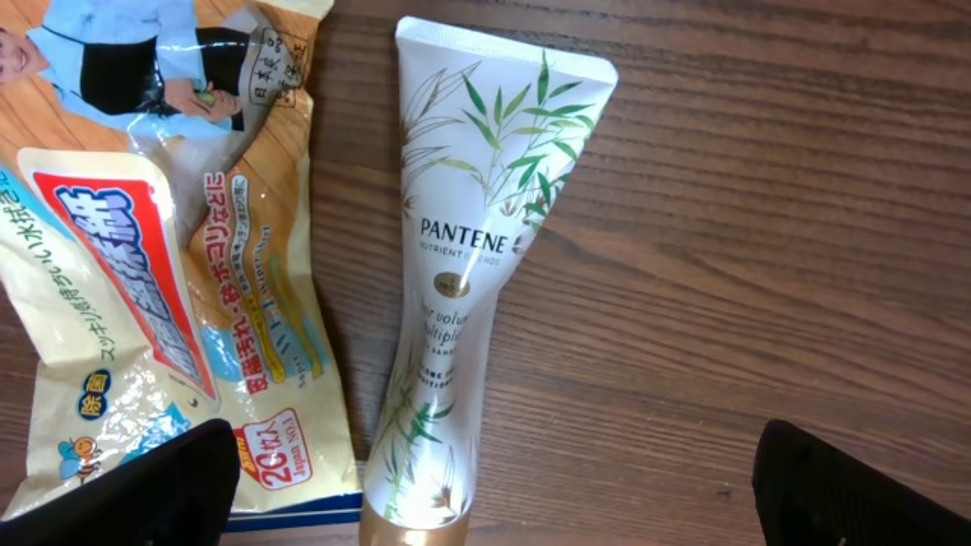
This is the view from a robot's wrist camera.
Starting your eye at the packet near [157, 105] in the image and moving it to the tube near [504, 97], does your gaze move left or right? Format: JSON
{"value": "right"}
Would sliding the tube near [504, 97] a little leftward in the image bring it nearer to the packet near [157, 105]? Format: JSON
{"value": "yes"}
